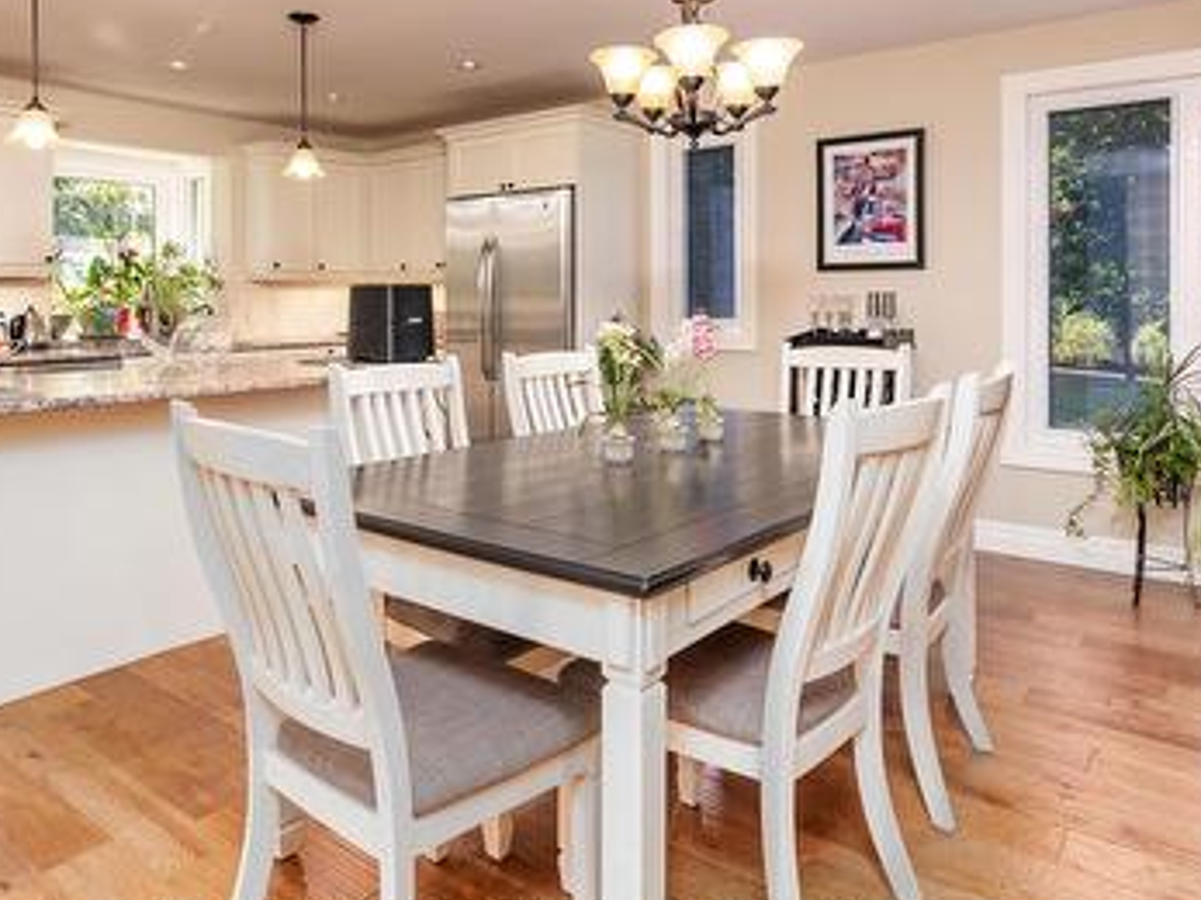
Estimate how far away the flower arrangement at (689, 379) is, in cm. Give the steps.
Endpoints: (690, 316), (694, 442)
Actual size ~ 32.7 cm
Size in the image = sqrt((694 - 690)**2 + (442 - 316)**2) = 126 px
Focal length ~ 910 px
Depth = focal length * actual size / size in the image = 910 * 32.7 / 126 = 236.2 cm
